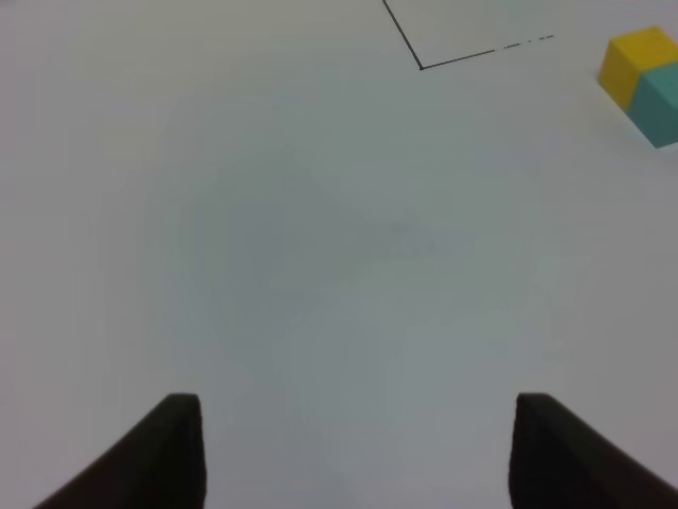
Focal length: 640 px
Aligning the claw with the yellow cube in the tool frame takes 8.5 inches right and 1.1 inches up.
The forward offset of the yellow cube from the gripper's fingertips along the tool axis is 15.5 inches.
